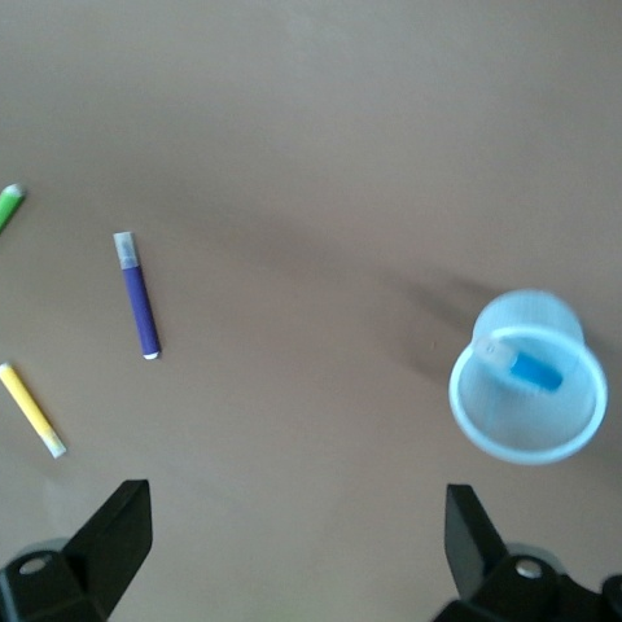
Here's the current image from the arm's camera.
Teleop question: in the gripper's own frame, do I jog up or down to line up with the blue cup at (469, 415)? It's down.
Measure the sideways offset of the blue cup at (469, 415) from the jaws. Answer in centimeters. Estimate: 9.9 cm to the right.
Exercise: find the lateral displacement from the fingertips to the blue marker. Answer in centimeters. About 13.3 cm to the right.
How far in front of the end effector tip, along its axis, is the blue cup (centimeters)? Roughly 15.8 cm ahead of the tips.
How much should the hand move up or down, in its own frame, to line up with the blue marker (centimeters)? The blue marker is 0.3 cm up.
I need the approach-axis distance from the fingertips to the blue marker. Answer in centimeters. 15.7 cm.
